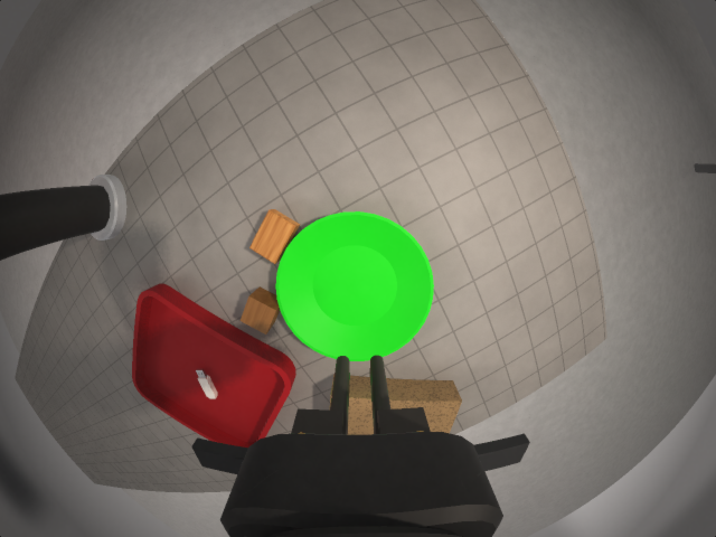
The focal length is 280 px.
Operator: how much do we translate the arm in the plane at right angles to the fingers to target pixel (x=262, y=258)
(A) right by 10 cm and up by 3 cm
(B) left by 10 cm and up by 3 cm
(C) right by 10 cm and down by 3 cm
(D) left by 10 cm and down by 3 cm
Robot: B
Operator: how much do we translate the arm in the plane at right angles to the fingers to target the USB stick
(A) left by 20 cm and down by 14 cm
(B) left by 20 cm and up by 14 cm
(C) right by 20 cm and down by 14 cm
(D) right by 20 cm and up by 14 cm
Robot: A
Operator: how much do we translate the arm in the plane at right angles to the fingers to target the block seen at (x=274, y=235)
(A) left by 8 cm and up by 6 cm
(B) right by 8 cm and down by 6 cm
(C) left by 8 cm and down by 6 cm
(D) right by 8 cm and up by 6 cm
Robot: A
Operator: how much do we translate the arm in the plane at right angles to the fingers to target the tray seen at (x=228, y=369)
(A) right by 17 cm and down by 11 cm
(B) left by 17 cm and up by 11 cm
(C) right by 17 cm and up by 11 cm
(D) left by 17 cm and down by 11 cm
Robot: D
Operator: how much do we translate the arm in the plane at right angles to the fingers to target pixel (x=483, y=198)
(A) left by 13 cm and down by 10 cm
(B) right by 13 cm and down by 10 cm
(C) right by 13 cm and up by 10 cm
(D) left by 13 cm and up by 10 cm
Robot: C
Operator: how much do we translate the arm in the plane at right angles to the fingers to target pixel (x=448, y=260)
(A) right by 9 cm and up by 3 cm
(B) left by 9 cm and up by 3 cm
(C) right by 9 cm and down by 3 cm
(D) left by 9 cm and down by 3 cm
Robot: A
Operator: lateral offset of the cube seen at (x=261, y=310) from the gripper fingers?
(A) right by 10 cm
(B) left by 10 cm
Robot: B
Operator: Distance of the plate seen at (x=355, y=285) from the gripper fingertips?
(A) 30 cm
(B) 14 cm
(C) 63 cm
Robot: B
